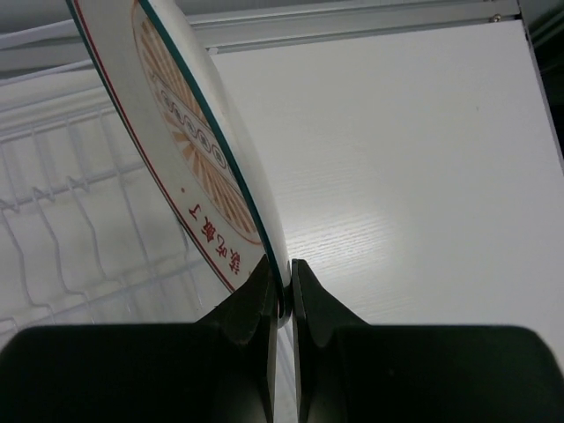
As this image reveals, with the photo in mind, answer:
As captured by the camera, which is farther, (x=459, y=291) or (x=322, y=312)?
(x=459, y=291)

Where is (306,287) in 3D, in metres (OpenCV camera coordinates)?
(0.005, 0.022, 0.105)

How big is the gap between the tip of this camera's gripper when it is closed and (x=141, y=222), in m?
0.234

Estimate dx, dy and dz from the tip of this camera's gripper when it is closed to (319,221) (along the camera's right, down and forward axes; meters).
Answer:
(0.035, -0.015, 0.215)

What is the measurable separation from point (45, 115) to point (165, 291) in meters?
0.206

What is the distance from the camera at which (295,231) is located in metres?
0.358

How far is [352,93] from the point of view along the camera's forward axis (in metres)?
0.386

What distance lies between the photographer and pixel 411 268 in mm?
374

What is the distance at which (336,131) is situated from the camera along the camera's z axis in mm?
378

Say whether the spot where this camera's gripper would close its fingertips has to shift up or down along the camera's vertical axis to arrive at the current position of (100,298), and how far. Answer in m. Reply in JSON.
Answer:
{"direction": "down", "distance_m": 0.056}

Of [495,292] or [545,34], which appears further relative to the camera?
[545,34]

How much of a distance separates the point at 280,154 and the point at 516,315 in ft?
1.051

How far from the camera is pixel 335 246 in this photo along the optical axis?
363mm

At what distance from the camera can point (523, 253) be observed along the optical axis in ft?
1.304

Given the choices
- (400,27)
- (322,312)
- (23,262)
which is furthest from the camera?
(400,27)

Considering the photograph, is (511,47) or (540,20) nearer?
(511,47)

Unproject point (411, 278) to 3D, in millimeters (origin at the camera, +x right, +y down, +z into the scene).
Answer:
(133, 67, 373)

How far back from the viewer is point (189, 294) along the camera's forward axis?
33.5cm

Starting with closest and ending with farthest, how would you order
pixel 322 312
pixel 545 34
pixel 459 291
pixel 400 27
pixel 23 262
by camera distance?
pixel 322 312, pixel 23 262, pixel 459 291, pixel 400 27, pixel 545 34

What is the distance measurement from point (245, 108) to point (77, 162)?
17.4cm

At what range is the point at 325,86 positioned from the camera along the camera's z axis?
1.253 feet

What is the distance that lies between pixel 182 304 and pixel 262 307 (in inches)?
10.46

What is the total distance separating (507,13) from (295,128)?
332 millimetres

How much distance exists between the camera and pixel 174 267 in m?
0.336

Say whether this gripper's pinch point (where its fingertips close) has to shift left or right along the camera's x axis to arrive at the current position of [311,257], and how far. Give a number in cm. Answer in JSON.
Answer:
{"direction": "right", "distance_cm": 2.7}

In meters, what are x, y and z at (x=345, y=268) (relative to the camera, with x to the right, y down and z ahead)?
(0.059, 0.055, 0.362)

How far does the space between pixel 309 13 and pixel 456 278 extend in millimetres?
342
